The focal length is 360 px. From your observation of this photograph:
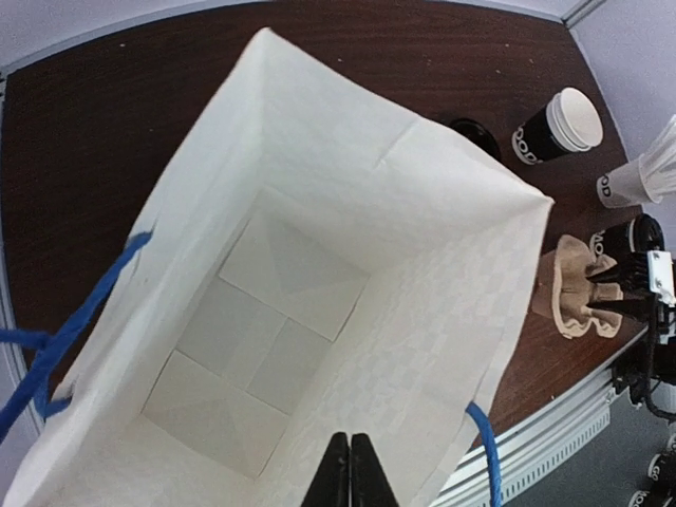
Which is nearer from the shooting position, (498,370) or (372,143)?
(498,370)

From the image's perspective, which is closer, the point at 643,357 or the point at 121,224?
the point at 121,224

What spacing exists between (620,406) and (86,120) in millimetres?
990

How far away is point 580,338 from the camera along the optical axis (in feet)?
1.62

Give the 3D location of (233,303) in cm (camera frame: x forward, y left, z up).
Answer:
(36.0, 12.0, -4.2)

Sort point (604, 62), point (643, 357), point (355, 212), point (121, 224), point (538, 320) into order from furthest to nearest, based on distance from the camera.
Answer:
point (604, 62) > point (643, 357) > point (538, 320) > point (121, 224) > point (355, 212)

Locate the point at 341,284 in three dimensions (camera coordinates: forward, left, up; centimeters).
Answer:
(38.7, 0.7, -2.3)

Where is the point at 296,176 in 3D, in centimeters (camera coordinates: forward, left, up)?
(26.1, 3.9, 6.6)

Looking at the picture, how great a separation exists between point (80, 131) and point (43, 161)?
0.206ft

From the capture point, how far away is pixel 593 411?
48.9 cm

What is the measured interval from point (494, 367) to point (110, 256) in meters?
0.39

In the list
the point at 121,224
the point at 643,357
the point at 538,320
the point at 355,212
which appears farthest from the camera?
the point at 643,357

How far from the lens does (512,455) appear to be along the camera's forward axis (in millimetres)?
439

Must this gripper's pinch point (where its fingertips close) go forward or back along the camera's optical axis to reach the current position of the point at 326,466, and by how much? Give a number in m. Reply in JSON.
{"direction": "back", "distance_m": 0.020}

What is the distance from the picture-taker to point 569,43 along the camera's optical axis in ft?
1.94

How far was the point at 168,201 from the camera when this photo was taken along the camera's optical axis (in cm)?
14.1

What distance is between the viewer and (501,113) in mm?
495

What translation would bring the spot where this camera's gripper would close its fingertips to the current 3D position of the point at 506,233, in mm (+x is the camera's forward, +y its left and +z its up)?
(79, -82, 69)

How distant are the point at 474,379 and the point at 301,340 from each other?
0.26 metres

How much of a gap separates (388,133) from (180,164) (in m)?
0.10

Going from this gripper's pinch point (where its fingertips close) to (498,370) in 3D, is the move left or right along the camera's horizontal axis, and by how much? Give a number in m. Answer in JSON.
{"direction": "right", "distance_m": 0.058}

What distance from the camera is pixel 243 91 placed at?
153mm

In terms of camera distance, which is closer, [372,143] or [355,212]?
[372,143]

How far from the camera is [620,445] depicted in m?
0.51

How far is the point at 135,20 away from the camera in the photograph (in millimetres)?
368

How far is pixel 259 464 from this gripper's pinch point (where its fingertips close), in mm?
313

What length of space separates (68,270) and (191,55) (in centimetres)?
31.3
